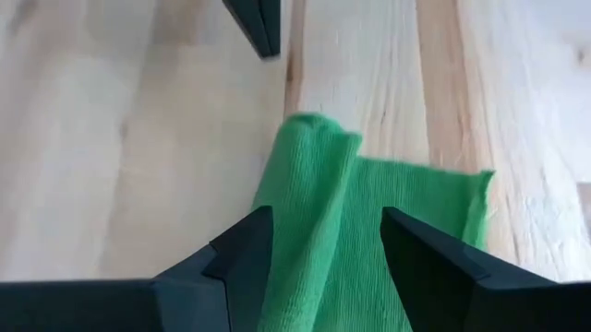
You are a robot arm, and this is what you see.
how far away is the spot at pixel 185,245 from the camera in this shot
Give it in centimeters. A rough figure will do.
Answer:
16 cm.
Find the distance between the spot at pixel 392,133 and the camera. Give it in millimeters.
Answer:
179 mm.
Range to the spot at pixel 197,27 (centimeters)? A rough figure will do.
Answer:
19 cm.
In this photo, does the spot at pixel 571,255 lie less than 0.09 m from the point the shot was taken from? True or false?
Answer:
False.
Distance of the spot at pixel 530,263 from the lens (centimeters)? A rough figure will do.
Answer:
16 cm.
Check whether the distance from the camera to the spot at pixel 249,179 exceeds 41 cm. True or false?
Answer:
False.
